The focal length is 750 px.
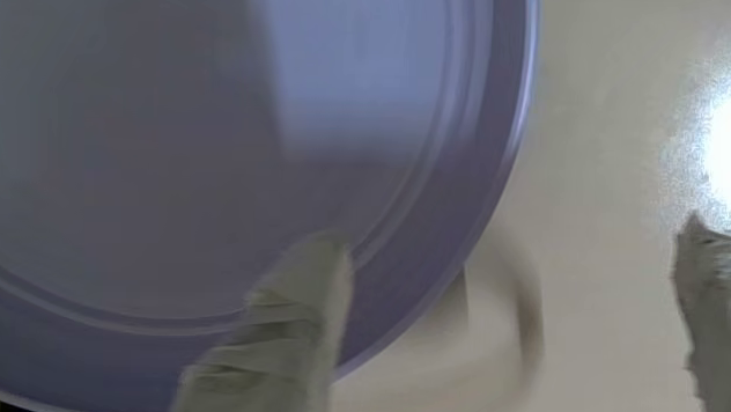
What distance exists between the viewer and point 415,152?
193mm

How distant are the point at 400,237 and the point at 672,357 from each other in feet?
0.273

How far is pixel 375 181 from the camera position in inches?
7.78

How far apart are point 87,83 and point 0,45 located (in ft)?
0.078

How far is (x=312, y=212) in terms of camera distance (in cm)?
20.2

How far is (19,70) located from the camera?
210 mm

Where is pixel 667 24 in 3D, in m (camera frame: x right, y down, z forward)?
(0.074, -0.044, 0.179)

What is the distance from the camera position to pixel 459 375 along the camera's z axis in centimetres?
20.6

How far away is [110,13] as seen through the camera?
0.662 feet

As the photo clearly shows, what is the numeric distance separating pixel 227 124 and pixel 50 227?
5.9 cm

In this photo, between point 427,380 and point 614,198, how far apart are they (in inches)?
2.86

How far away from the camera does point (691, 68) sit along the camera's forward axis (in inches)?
7.11

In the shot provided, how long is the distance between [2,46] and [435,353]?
0.454ft

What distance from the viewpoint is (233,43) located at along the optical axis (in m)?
0.198

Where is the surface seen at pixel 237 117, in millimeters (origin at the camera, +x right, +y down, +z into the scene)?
(-32, -22, 202)

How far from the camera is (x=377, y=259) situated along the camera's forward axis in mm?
195

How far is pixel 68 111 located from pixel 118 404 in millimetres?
78

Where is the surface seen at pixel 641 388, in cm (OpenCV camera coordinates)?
(7.8, 5.1, 19.9)
